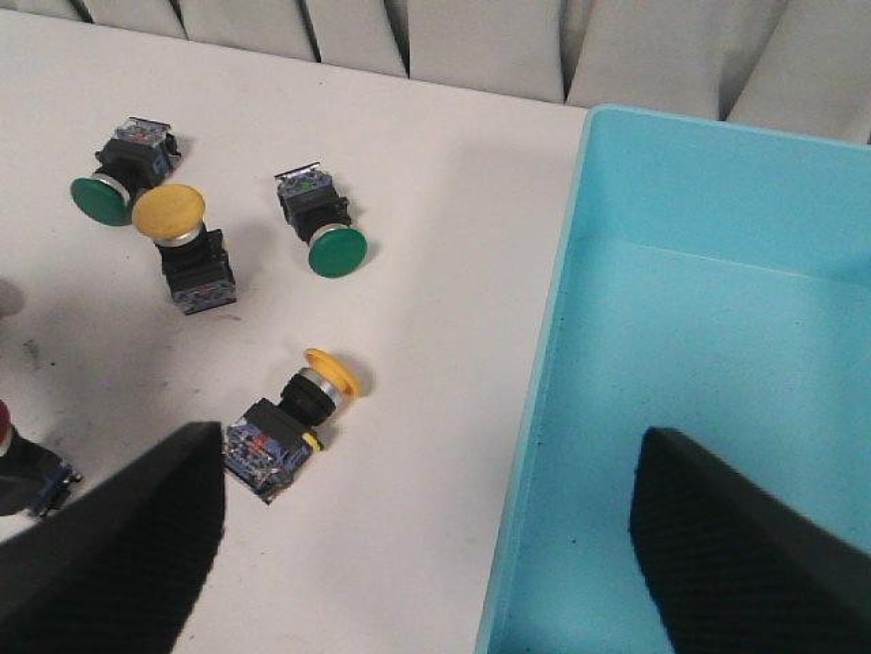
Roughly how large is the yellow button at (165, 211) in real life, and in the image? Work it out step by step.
True span ≈ 3.8 cm
Endpoints: (132, 211), (203, 211)
Apparent span = 203 - 132 = 71 px
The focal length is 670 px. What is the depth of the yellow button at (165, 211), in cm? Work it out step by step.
Distance from the camera = focal length * true span / apparent span = 670 * 3.8 / 71 = 35.9 cm
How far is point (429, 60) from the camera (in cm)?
52.9
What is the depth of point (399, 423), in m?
0.382
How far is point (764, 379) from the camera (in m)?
0.391
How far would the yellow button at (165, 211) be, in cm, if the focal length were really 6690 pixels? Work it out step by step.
Distance from the camera = focal length * true span / apparent span = 6690 * 3.8 / 71 = 358.1 cm
